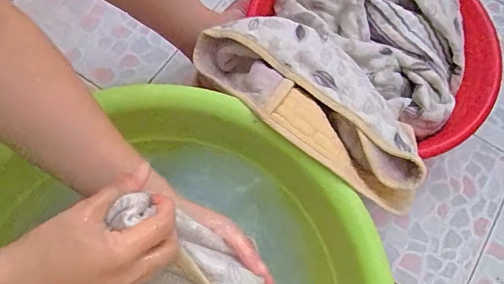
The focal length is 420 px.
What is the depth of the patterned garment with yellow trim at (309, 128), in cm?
53.9
